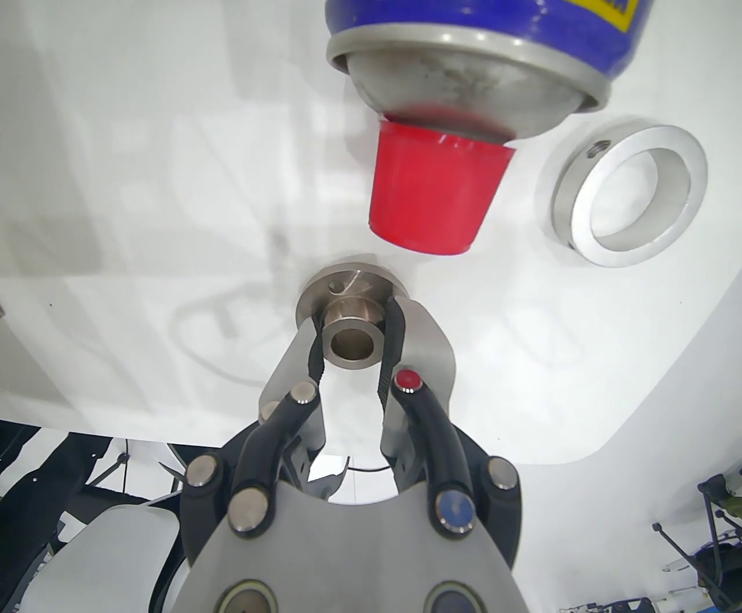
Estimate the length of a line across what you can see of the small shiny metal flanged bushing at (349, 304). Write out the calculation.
Real span ≈ 4.7 cm
Opposite edges: (327, 359), (366, 264)
Span in the image = √((366 - 327)² + (359 - 264)²) = 103 px
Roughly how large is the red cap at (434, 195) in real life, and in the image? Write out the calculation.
Real span ≈ 2.9 cm
Opposite edges: (422, 252), (448, 134)
Span in the image = √((448 - 422)² + (252 - 134)²) = 121 px
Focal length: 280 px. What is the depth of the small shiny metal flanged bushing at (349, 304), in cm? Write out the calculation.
Distance from the camera = focal length · real span / span in the image = 280 · 4.7 / 103 = 12.8 cm
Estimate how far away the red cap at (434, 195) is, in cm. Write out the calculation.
Distance from the camera = focal length · real span / span in the image = 280 · 2.9 / 121 = 6.7 cm
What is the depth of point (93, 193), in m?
0.121
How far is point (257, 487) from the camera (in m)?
0.062
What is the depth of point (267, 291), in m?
0.146
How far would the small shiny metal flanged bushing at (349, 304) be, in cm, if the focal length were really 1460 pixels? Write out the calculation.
Distance from the camera = focal length · real span / span in the image = 1460 · 4.7 / 103 = 66.6 cm
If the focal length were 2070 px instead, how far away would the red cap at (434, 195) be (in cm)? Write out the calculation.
Distance from the camera = focal length · real span / span in the image = 2070 · 2.9 / 121 = 49.6 cm
